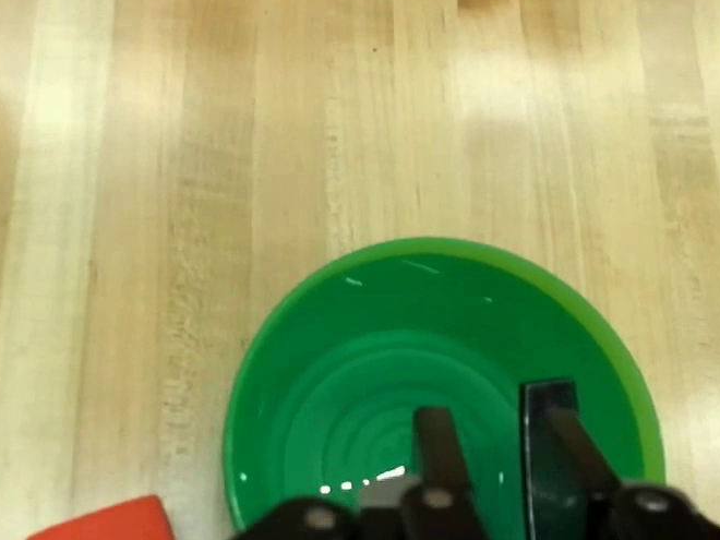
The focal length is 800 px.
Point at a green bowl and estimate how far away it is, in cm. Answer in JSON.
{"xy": [429, 322], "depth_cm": 25.4}
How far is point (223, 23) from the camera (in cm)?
30.2
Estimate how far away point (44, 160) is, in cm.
27.5
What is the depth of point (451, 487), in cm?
12.9
